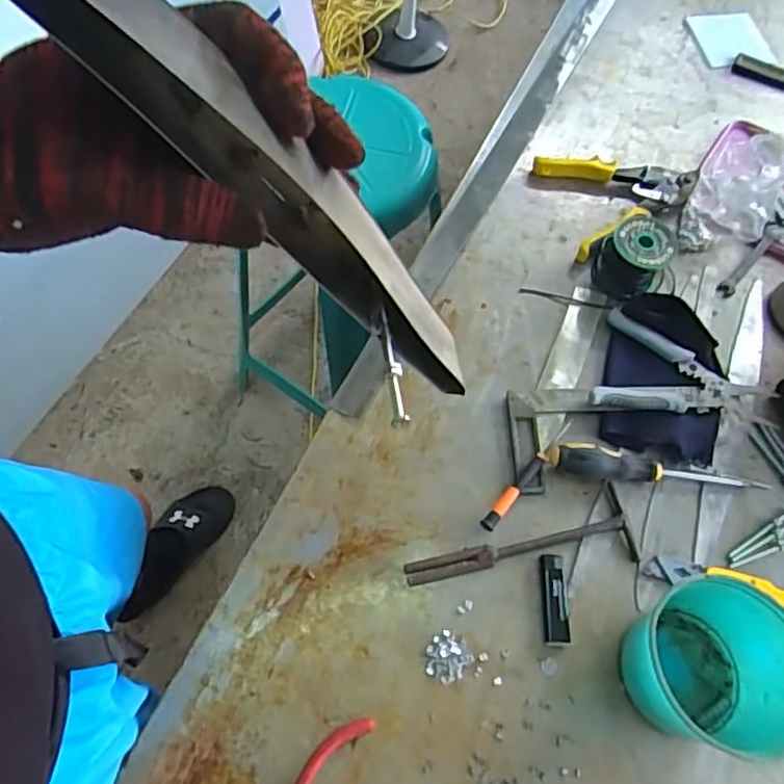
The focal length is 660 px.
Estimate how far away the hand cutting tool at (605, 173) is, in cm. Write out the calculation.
Opposite edges: (532, 168), (691, 189)
True span across the view ≈ 20.4 cm
Apparent span = √((691 − 532)² + (189 − 168)²) = 160 px
Distance = focal length × true span / apparent span = 660 × 20.4 / 160 = 84.1 cm
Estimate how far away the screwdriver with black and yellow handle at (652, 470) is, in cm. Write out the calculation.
Opposite edges: (555, 470), (755, 481)
True span across the view ≈ 19.9 cm
Apparent span = √((755 − 555)² + (481 − 470)²) = 200 px
Distance = focal length × true span / apparent span = 660 × 19.9 / 200 = 65.7 cm
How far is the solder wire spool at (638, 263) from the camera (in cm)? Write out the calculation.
Opposite edges: (662, 222), (600, 293)
True span across the view ≈ 10.7 cm
Apparent span = √((662 − 600)² + (293 − 222)²) = 94 px
Distance = focal length × true span / apparent span = 660 × 10.7 / 94 = 75.1 cm
